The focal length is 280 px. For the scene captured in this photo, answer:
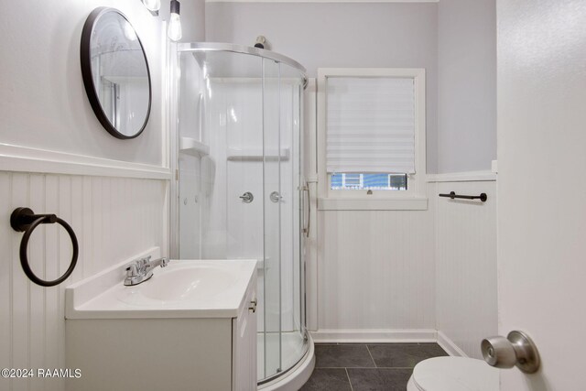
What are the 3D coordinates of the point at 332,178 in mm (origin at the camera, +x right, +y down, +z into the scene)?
(314, -137, 2215)

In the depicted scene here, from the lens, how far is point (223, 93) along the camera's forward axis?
166 cm

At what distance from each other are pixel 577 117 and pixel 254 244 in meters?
1.57

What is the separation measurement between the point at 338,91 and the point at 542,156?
76.0 inches

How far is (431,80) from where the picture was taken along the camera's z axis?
2168 millimetres

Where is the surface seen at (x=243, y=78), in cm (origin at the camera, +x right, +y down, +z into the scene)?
(-30, -70, 167)

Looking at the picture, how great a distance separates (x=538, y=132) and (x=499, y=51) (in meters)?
0.18

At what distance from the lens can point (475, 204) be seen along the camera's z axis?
1683mm

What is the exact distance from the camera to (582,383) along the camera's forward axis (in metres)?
0.33

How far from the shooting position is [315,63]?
2.15 meters

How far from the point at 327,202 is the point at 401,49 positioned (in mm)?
1310

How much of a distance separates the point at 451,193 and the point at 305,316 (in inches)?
52.0

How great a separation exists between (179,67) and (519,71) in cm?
160

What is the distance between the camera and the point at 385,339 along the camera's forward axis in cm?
213

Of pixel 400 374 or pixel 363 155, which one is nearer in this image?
pixel 400 374

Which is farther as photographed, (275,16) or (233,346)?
(275,16)

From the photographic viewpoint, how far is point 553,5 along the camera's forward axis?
367mm

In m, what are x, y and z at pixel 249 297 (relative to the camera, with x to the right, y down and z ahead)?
(-0.16, 0.37, 1.04)

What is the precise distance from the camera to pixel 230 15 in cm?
212

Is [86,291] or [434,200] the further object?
[434,200]

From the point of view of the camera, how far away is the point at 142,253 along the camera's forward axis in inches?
48.0

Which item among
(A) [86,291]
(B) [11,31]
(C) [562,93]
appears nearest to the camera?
(C) [562,93]

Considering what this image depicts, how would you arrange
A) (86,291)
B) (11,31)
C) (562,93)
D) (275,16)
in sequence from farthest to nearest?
1. (275,16)
2. (86,291)
3. (11,31)
4. (562,93)
